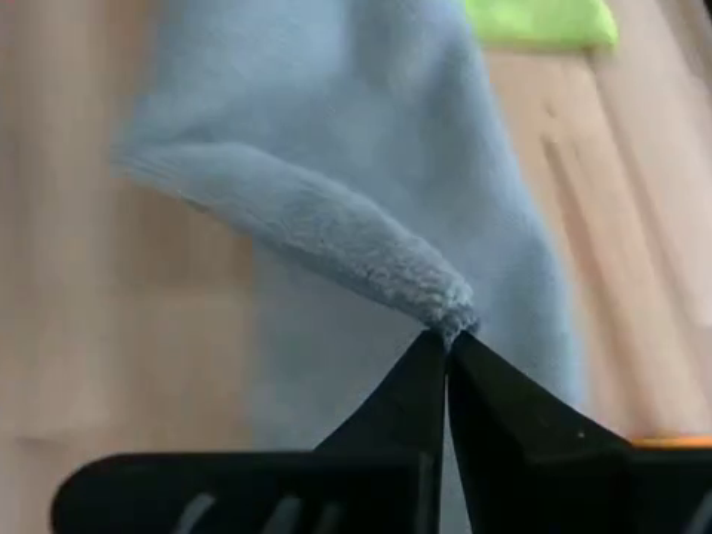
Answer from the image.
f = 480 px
Prompt: Estimate, in the real 3D scene, the distance from the spot at (106, 199) to the spot at (393, 441). Answer in a sentence.
Response: The estimated distance from the spot at (393, 441) to the spot at (106, 199) is 22.3 centimetres.

Prompt: How far is the spot at (330, 378) from me, looking through this camera? Answer in a sentence.
Response: Relative to the camera, the spot at (330, 378) sits at a depth of 21.8 centimetres.

Prompt: Which of these two is further from the camera: the spot at (393, 441), the spot at (459, 414)? Answer in a sentence.
Response: Of the spot at (393, 441) and the spot at (459, 414), the more distant from the viewpoint is the spot at (459, 414).

Prompt: Compute the depth of the spot at (270, 361) in camera coordinates. Answer in a sentence.
Response: The range from the camera to the spot at (270, 361) is 22.2 centimetres.

Prompt: Length of the straight line joining the spot at (634, 312) and the spot at (635, 45)? Answer in a sentence.
Response: The distance of the spot at (634, 312) from the spot at (635, 45) is about 17.1 centimetres.

